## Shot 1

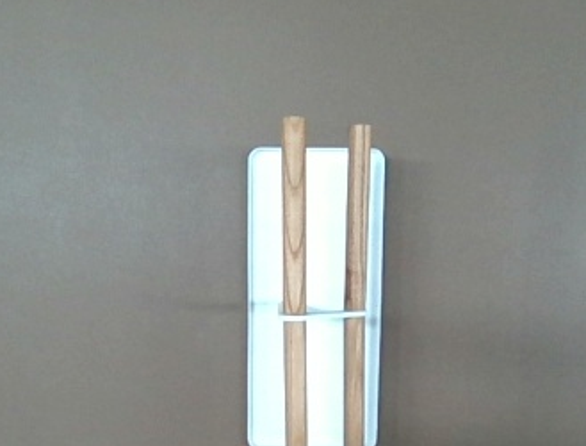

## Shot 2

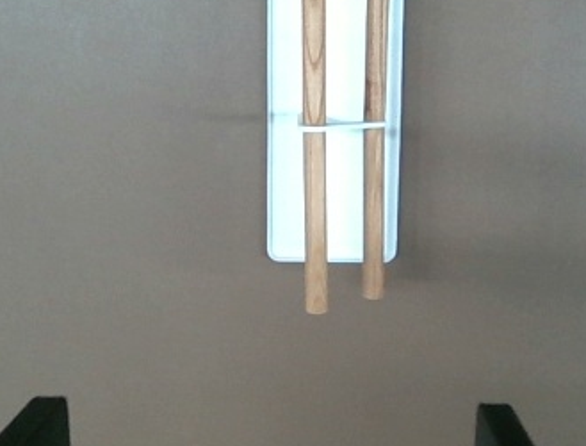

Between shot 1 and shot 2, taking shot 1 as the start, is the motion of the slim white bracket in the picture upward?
yes
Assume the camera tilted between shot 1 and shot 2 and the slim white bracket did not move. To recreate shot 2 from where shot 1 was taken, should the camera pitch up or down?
down
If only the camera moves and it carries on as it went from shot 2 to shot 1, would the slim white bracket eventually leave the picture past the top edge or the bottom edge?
the bottom edge
